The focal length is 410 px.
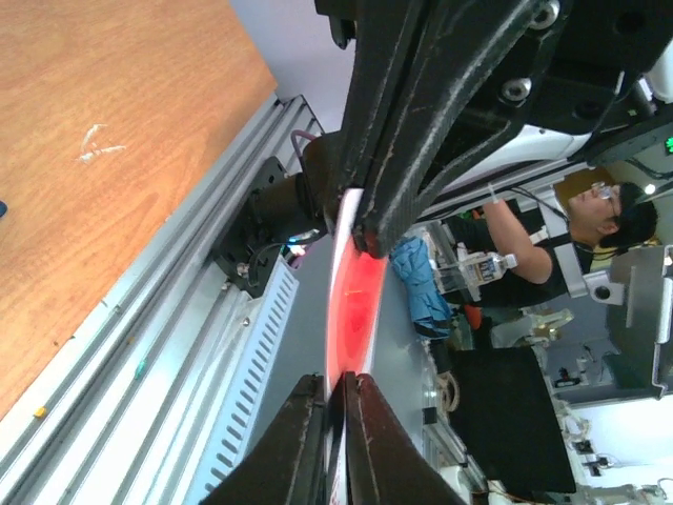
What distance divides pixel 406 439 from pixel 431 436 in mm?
722

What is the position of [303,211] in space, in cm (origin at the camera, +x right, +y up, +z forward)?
(-3.0, 3.7, 41.2)

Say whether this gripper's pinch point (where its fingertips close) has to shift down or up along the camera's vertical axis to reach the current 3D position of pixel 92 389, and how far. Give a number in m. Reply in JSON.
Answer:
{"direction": "down", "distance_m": 0.053}

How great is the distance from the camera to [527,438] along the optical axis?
1280 millimetres

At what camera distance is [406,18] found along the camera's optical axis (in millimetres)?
79

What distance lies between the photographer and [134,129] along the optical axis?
13.54 inches

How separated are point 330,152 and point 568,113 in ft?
0.886

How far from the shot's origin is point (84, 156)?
0.295m

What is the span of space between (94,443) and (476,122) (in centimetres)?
26.8

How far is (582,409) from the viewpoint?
3099 millimetres

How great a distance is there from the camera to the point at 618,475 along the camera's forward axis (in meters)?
2.855

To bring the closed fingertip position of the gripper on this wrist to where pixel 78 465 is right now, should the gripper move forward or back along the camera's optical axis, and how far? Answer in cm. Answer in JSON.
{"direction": "forward", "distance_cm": 13.6}

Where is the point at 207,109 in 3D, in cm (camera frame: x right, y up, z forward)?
(-13.7, 15.2, 44.7)

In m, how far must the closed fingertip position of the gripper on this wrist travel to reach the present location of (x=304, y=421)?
0.025

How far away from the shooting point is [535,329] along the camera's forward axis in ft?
10.703

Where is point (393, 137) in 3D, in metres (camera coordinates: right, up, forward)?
(0.011, 0.021, 0.078)

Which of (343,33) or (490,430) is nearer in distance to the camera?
(343,33)

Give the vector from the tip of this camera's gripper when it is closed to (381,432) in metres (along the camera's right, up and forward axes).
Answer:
(0.007, 0.004, -0.030)

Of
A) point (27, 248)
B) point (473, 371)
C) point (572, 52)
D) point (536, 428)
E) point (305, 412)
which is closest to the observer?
point (305, 412)

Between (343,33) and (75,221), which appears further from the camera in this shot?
(75,221)

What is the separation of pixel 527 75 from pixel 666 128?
1.118 feet

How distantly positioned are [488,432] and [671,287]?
3.398 feet

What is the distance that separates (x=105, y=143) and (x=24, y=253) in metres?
0.112

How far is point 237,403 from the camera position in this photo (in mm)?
346

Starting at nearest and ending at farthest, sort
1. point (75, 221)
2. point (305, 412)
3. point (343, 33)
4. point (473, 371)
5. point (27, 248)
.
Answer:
point (305, 412), point (343, 33), point (27, 248), point (75, 221), point (473, 371)

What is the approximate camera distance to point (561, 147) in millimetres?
375

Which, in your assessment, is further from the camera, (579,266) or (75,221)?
(579,266)
